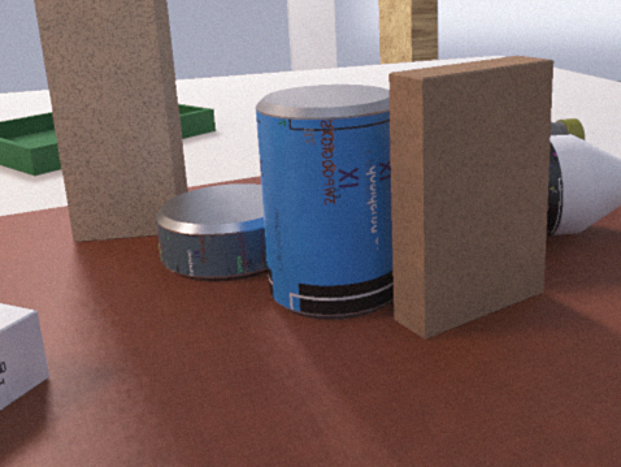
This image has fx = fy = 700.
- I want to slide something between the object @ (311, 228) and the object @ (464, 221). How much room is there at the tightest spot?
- 1.0cm
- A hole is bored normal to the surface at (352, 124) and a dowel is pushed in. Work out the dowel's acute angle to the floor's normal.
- 90 degrees
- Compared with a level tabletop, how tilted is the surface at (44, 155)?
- 90 degrees
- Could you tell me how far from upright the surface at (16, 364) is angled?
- 0 degrees
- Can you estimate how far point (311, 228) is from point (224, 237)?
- 7.7cm
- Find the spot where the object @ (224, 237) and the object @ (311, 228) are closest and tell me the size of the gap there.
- 0.9cm
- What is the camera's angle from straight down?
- 69 degrees
